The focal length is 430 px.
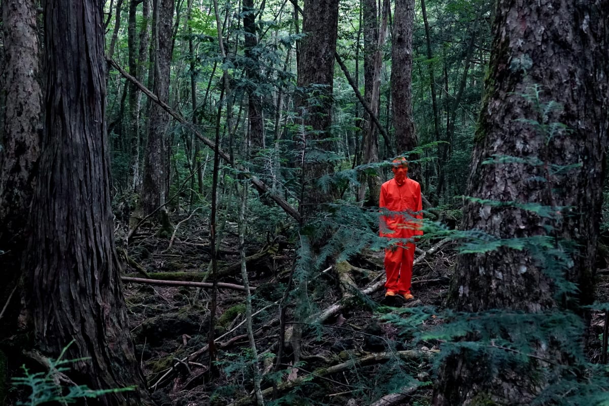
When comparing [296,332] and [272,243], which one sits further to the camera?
[272,243]

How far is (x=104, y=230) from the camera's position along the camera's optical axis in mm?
3580

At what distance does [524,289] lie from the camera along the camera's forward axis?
2.42m

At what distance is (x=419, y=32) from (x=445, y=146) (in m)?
5.15

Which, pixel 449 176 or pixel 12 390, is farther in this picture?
pixel 449 176

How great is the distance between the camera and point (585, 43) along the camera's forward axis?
240 centimetres

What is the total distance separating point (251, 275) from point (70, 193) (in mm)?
5314

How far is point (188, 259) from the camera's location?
9.66m

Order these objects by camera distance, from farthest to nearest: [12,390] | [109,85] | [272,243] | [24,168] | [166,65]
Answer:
[109,85] → [166,65] → [272,243] → [24,168] → [12,390]

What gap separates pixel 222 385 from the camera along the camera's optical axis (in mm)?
4770

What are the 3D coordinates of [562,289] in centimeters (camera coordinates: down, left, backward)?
(34, -103, -172)

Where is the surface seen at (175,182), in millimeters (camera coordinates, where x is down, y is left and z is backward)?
(-928, 5833, -19547)

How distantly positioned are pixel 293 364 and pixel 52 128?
3125 millimetres

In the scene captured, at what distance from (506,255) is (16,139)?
14.2 feet

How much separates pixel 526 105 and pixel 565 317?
1.26 metres

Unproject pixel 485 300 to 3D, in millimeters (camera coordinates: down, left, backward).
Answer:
(573, -1064, -2539)

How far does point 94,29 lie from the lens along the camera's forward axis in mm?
3520

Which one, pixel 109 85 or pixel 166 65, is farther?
pixel 109 85

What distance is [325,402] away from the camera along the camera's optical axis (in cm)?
418

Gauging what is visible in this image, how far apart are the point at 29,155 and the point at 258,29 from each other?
2.89 metres

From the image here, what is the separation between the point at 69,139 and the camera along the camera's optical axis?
340cm

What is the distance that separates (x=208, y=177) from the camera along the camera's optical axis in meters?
24.5

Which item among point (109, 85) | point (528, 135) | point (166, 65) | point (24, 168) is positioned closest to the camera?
point (528, 135)
